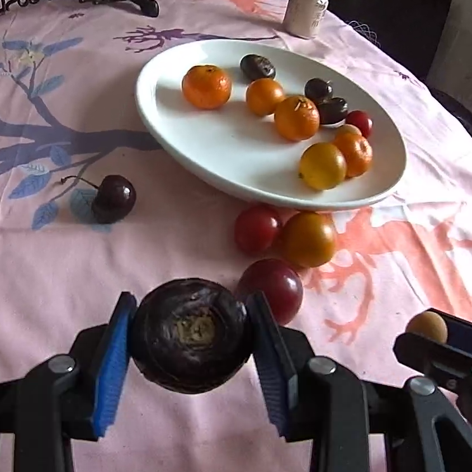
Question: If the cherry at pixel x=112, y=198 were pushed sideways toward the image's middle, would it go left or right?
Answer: right

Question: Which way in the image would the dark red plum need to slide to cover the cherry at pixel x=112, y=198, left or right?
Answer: left

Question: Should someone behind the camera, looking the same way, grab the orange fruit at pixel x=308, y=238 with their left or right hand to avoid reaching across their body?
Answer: right

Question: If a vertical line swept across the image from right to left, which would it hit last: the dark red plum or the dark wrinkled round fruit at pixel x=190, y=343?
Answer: the dark wrinkled round fruit

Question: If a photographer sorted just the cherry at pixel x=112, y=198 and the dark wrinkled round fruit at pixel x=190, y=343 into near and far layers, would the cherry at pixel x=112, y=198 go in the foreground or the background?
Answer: the background

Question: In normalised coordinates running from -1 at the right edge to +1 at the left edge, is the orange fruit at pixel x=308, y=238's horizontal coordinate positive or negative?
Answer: negative

